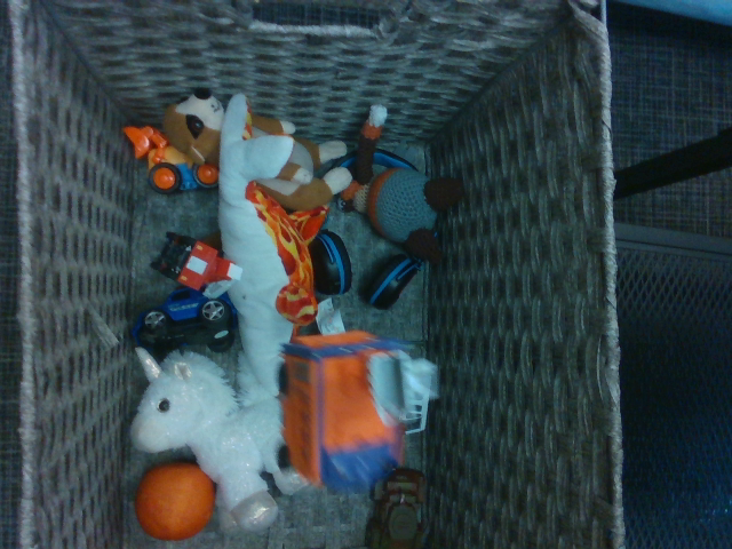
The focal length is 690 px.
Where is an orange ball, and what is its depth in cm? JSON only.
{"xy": [174, 501], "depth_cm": 67.3}
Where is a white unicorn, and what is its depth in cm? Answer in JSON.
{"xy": [201, 423], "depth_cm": 69.5}
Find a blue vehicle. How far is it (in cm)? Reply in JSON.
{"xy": [189, 320], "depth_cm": 69.2}
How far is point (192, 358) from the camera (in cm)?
71.8
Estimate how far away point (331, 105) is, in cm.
65.8
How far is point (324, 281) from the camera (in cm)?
73.0
